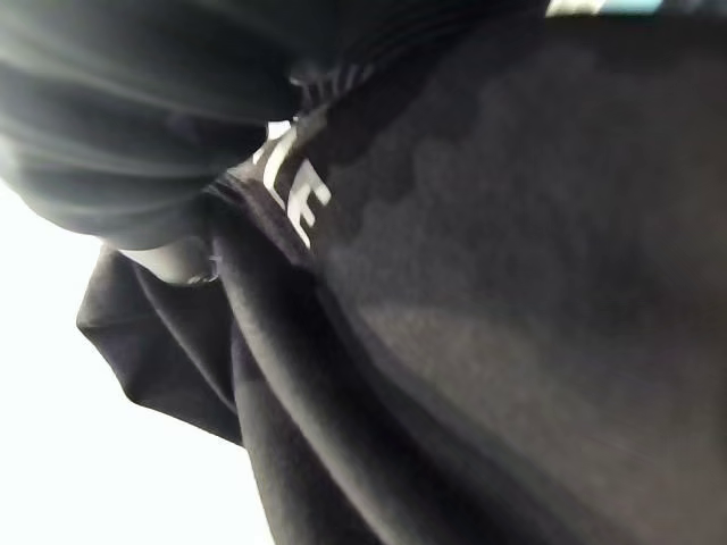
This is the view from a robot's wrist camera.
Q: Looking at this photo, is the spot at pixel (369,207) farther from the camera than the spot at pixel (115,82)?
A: Yes
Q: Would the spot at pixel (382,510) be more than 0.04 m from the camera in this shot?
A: Yes
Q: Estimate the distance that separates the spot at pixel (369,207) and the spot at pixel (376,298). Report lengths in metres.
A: 0.019
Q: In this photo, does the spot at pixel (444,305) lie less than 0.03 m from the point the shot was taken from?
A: No
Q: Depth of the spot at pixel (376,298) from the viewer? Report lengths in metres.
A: 0.075
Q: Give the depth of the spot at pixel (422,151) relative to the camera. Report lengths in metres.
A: 0.068
